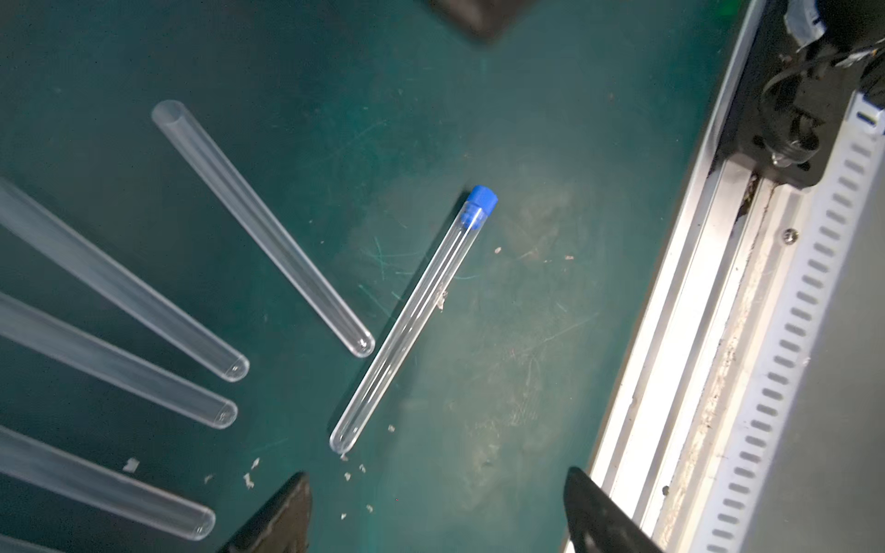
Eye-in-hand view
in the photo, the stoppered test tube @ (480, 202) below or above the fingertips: above
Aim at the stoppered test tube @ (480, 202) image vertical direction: up
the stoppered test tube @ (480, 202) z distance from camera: 17.8 cm
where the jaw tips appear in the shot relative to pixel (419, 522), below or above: above
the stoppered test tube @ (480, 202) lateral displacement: 2.5 cm to the right
